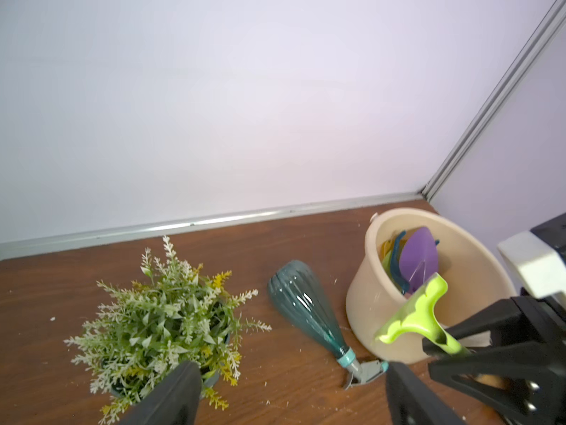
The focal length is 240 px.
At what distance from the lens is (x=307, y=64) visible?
0.434m

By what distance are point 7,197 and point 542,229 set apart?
0.674m

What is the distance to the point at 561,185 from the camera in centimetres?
50.7

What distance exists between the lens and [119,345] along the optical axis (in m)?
0.215

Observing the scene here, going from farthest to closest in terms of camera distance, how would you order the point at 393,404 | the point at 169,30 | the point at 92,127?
the point at 92,127, the point at 169,30, the point at 393,404

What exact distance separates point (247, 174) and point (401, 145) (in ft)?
1.416

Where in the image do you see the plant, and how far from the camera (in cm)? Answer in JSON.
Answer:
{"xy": [162, 312], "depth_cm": 22.0}

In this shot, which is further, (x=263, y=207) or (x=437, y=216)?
(x=263, y=207)

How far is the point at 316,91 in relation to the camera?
472mm

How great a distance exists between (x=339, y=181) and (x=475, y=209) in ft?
1.329

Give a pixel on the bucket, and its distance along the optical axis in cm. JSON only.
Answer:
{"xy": [365, 294], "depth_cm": 35.4}

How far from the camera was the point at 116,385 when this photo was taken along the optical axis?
21.5 centimetres

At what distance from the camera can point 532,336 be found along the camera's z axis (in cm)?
16.4

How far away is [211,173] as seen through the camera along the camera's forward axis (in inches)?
20.17

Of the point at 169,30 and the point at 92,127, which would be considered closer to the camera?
the point at 169,30

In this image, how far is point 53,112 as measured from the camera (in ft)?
1.173

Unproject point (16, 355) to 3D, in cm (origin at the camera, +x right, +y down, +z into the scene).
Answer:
(-38.2, 19.0, 33.8)

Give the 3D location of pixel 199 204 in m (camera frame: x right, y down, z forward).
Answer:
(-0.190, -0.013, 0.552)

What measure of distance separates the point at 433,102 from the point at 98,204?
0.773 m
